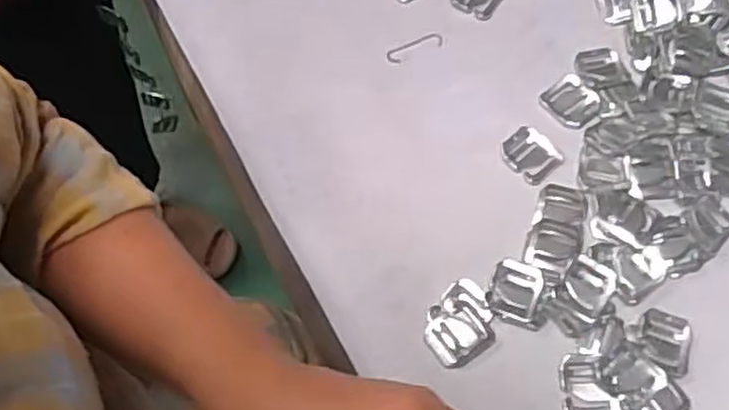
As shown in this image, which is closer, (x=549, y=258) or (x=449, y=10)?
(x=549, y=258)

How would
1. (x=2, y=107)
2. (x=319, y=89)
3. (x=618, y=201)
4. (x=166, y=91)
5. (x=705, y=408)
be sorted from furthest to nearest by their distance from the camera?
(x=166, y=91), (x=319, y=89), (x=618, y=201), (x=705, y=408), (x=2, y=107)

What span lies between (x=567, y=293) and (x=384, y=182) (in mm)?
131

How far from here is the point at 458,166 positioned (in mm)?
472

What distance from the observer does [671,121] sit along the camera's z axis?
0.477 m

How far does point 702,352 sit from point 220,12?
39.3cm

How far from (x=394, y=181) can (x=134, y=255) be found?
0.607ft

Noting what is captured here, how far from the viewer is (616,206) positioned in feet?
1.482

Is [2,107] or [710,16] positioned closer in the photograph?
[2,107]

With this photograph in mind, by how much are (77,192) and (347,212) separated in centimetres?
17.2

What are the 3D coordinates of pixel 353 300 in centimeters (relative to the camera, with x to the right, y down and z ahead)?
(-0.7, 5.7, 43.9)

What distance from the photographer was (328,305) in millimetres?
439

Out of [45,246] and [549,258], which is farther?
[549,258]

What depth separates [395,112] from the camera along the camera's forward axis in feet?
1.625

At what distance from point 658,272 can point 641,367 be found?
62 millimetres

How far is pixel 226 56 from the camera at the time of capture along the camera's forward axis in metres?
0.518

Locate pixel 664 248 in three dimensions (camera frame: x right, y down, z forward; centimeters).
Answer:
(18.1, 2.6, 43.9)

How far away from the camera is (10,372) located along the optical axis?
0.777 ft

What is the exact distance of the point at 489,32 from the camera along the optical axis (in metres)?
0.523

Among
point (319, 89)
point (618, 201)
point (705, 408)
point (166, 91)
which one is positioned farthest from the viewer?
point (166, 91)

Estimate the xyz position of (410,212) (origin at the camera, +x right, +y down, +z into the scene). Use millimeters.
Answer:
(29, 5, 457)

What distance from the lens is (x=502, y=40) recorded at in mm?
517

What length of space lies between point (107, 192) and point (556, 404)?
0.868ft
